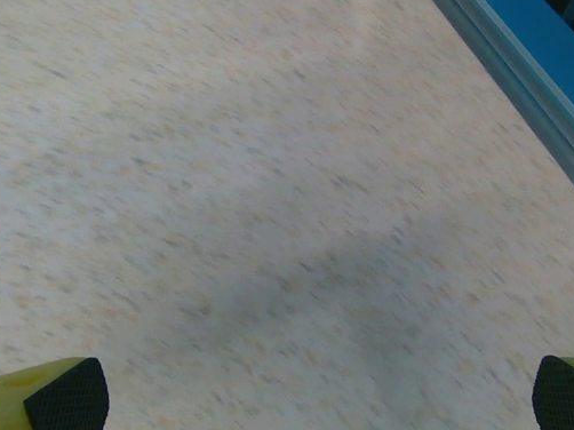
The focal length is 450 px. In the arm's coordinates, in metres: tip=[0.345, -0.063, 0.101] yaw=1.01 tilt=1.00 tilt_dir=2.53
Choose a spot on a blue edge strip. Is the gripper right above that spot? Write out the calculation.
Blue edge strip: pixel (541, 62)
Where the gripper would land: (301, 427)
Error right in the image: about 0.152 m
Error up in the image: about 0.211 m
Image right, in the arm's axes = (cos(yaw), sin(yaw)) = (cos(1.01), sin(1.01)) = (0.532, 0.847)
Image up, in the arm's axes = (-sin(yaw), cos(yaw)) = (-0.847, 0.532)
Move = error right * image right + error up * image up = 0.152 * (0.532, 0.847) + 0.211 * (-0.847, 0.532) = (-0.098, 0.241) m
New position = tip + move = (0.345, -0.063) + (-0.098, 0.241) = (0.247, 0.178) m
Length of the move = sqrt((-0.098)^2 + 0.241^2) = 0.260 m
Lined up (within 0.02 m)? 0.260 >= 0.02, so no
